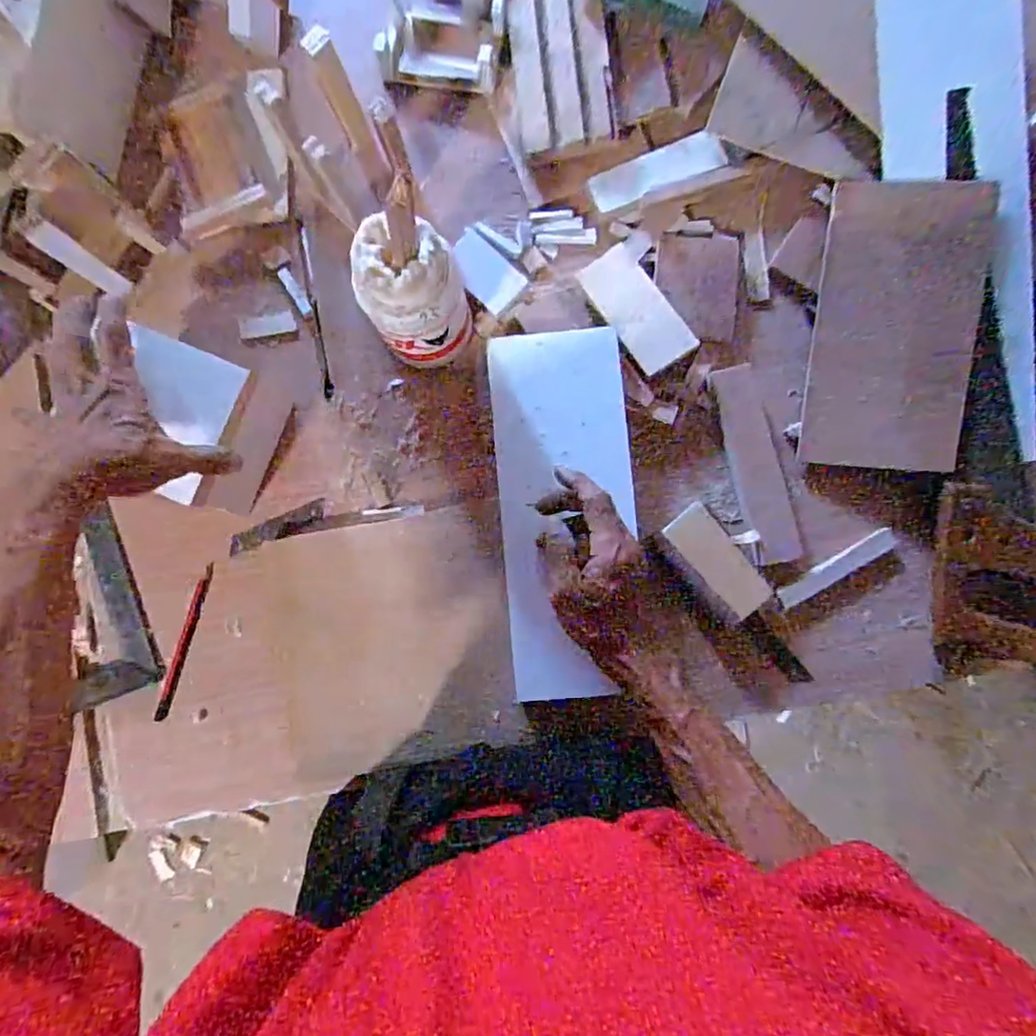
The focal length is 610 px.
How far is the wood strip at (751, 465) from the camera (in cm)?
51.6
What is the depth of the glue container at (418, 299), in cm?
47.5
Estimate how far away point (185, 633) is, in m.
0.53
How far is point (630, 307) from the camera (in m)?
0.52
